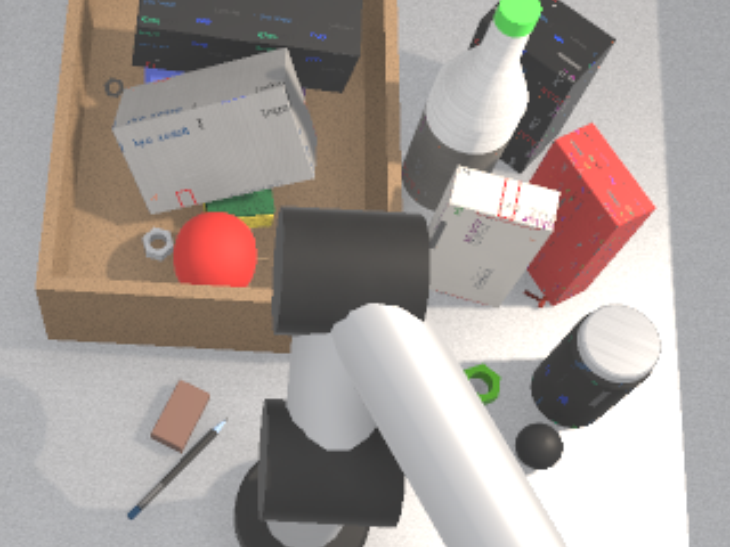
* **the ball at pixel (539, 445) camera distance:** 1029 mm
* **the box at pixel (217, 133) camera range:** 1008 mm
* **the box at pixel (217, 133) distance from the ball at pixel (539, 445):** 379 mm
